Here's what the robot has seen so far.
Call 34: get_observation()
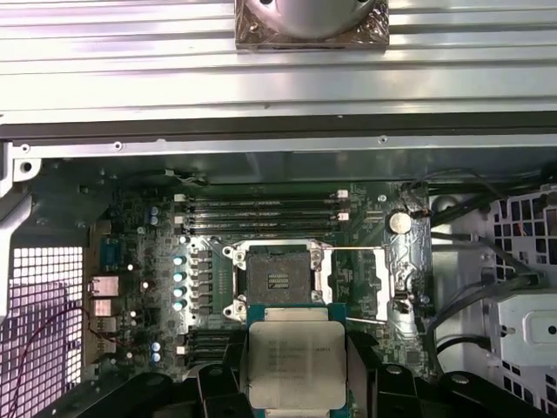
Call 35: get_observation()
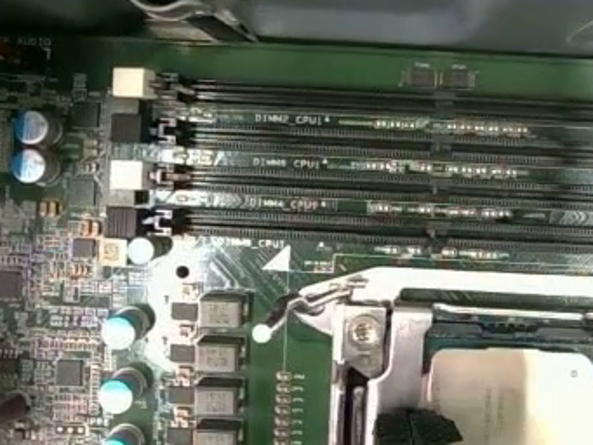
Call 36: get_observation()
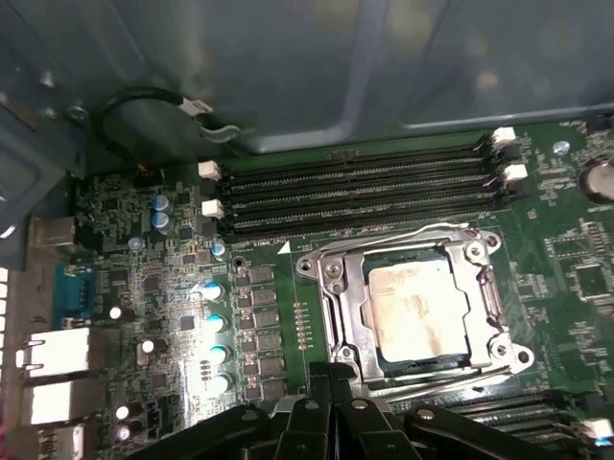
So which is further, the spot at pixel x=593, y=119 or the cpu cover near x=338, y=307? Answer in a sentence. Between the cpu cover near x=338, y=307 and the spot at pixel x=593, y=119, the one that lies farther from the camera is the spot at pixel x=593, y=119.
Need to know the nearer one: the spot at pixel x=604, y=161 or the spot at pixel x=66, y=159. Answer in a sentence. In the depth comparison of the spot at pixel x=604, y=161 and the spot at pixel x=66, y=159, the closer one is the spot at pixel x=66, y=159.
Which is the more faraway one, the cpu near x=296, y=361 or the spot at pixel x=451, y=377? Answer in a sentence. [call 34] Of the cpu near x=296, y=361 and the spot at pixel x=451, y=377, the one farther from the camera is the cpu near x=296, y=361.
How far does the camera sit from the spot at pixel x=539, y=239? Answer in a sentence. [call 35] The estimated depth of the spot at pixel x=539, y=239 from the camera is 16.2 centimetres.
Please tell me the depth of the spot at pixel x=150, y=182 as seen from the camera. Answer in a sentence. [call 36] The range from the camera to the spot at pixel x=150, y=182 is 19.7 centimetres.
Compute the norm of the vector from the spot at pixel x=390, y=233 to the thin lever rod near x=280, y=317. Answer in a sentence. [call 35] The real-world distance between the spot at pixel x=390, y=233 and the thin lever rod near x=280, y=317 is approximately 3.3 centimetres.
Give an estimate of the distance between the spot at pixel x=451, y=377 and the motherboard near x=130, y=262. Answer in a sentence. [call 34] The estimated distance from the motherboard near x=130, y=262 to the spot at pixel x=451, y=377 is 28.9 centimetres.
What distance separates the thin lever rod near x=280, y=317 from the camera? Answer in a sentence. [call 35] Relative to the camera, the thin lever rod near x=280, y=317 sits at a depth of 17.0 centimetres.
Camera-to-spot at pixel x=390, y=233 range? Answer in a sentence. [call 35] From where the picture was taken, the spot at pixel x=390, y=233 is about 16.6 centimetres away.
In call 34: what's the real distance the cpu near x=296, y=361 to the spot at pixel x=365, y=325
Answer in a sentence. The estimated distance from the spot at pixel x=365, y=325 to the cpu near x=296, y=361 is 18.1 centimetres.
